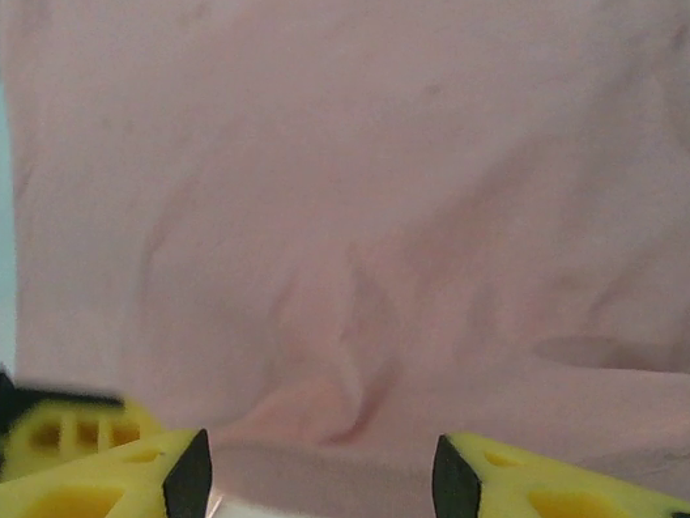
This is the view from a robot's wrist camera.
Question: I want to know how far the spot at pixel <672, 480> is from the spot at pixel <650, 207>. In millimetres, please. Just the number.
Answer: 93

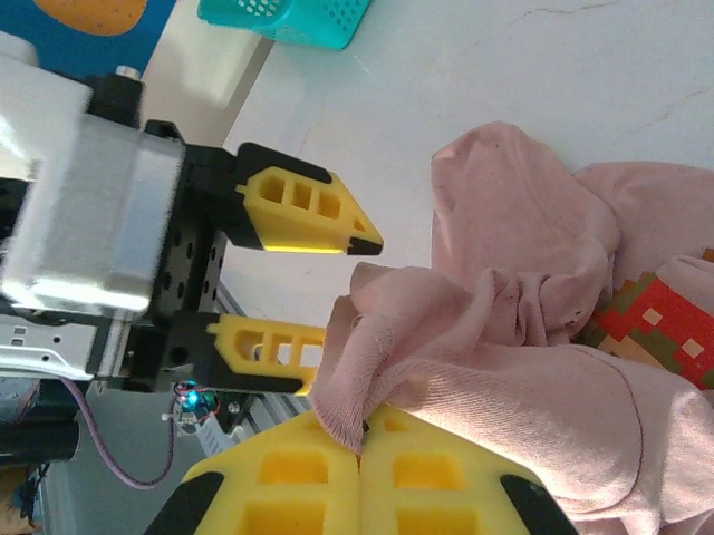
Question: I want to know how far the spot at pixel <548, 223> is from the spot at pixel <76, 411>. In millimetres, please. Just the number.
Answer: 852

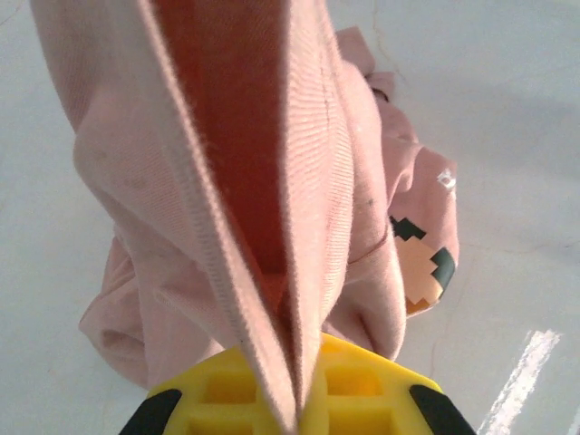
Question: I want to know how far the spot at pixel <424, 73> is from the spot at pixel <459, 363>. In millimetres, please. Just the number.
Answer: 249

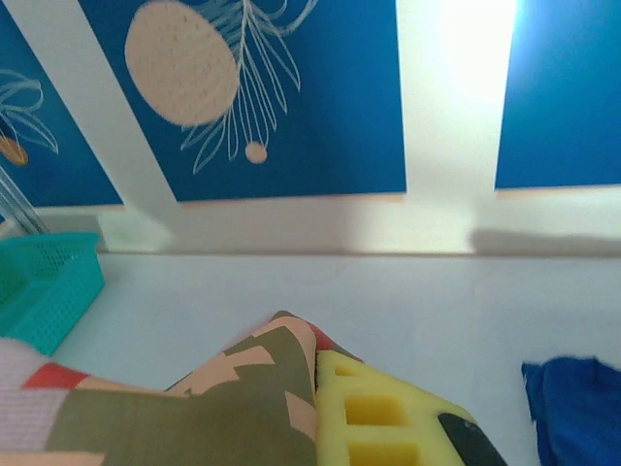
Question: I want to know how far the spot at pixel <473, 62> is from the spot at pixel <431, 292>. In millimetres, please. Just the number.
Answer: 324

